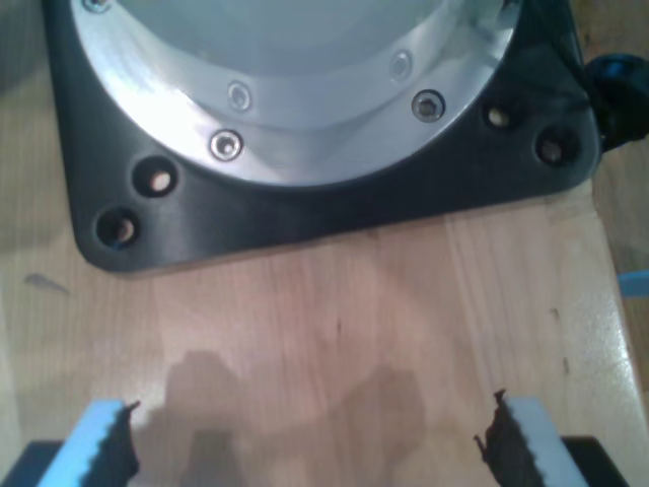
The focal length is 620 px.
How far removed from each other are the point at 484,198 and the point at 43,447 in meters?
0.121

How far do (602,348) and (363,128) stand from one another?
0.297 feet

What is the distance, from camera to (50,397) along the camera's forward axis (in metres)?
0.172

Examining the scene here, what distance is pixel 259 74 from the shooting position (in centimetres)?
10.7

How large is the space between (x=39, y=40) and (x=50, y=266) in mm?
66

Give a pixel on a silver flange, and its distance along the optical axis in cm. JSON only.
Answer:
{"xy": [304, 113], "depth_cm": 12.4}

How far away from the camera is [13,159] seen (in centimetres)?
17.9

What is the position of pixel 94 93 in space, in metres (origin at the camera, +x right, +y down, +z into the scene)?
(-0.064, -0.043, 0.173)

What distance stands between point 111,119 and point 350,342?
3.57 inches

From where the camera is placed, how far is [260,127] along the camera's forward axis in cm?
14.1

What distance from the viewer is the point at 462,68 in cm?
14.3

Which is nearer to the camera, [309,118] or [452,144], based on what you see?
[309,118]

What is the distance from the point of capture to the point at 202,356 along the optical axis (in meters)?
0.172

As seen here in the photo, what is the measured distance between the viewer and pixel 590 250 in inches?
6.75

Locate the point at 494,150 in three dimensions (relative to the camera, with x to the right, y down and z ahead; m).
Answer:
(0.046, -0.027, 0.170)

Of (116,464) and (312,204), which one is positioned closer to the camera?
(116,464)

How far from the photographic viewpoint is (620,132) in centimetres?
17.4

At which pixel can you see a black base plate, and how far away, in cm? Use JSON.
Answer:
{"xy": [335, 207], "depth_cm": 15.8}

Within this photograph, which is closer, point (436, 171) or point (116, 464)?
point (116, 464)
